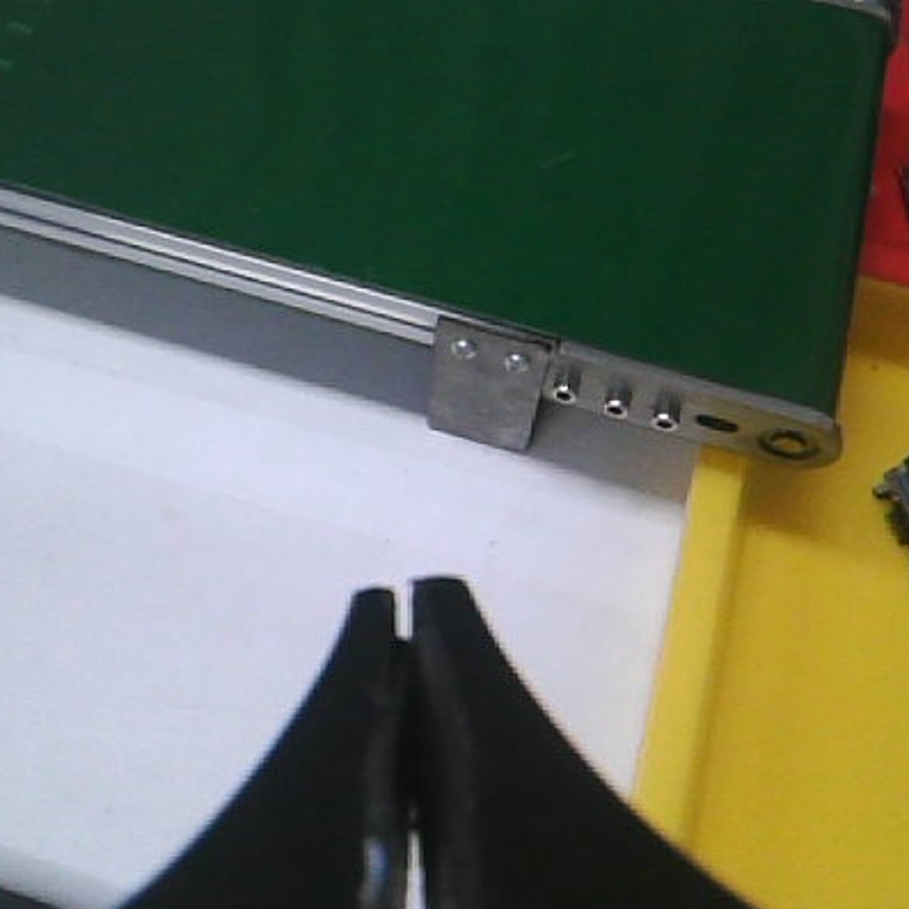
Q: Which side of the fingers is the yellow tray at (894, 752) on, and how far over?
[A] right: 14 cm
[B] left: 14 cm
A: A
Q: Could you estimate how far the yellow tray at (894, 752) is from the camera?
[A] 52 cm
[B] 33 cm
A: B
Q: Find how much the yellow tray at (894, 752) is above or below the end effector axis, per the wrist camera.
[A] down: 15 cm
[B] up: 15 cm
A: A
